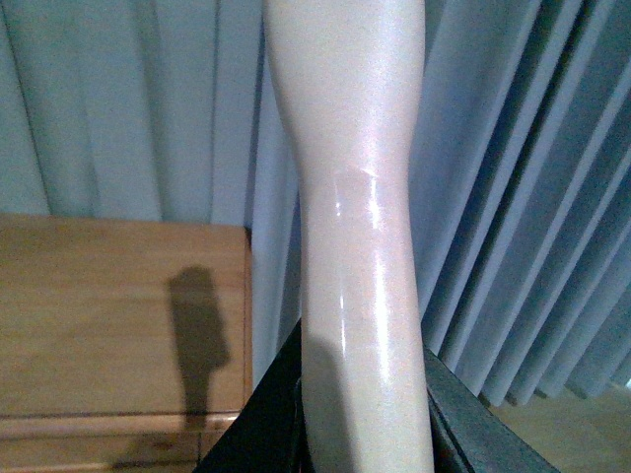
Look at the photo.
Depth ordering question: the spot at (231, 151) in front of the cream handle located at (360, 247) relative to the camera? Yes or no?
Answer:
No.
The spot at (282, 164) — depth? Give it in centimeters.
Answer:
64 cm.
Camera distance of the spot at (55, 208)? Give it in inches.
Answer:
28 in.
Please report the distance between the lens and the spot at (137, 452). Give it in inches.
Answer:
17 in.
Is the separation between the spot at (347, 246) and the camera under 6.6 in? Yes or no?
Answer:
Yes.
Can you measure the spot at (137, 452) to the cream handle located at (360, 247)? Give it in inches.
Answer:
18 in.
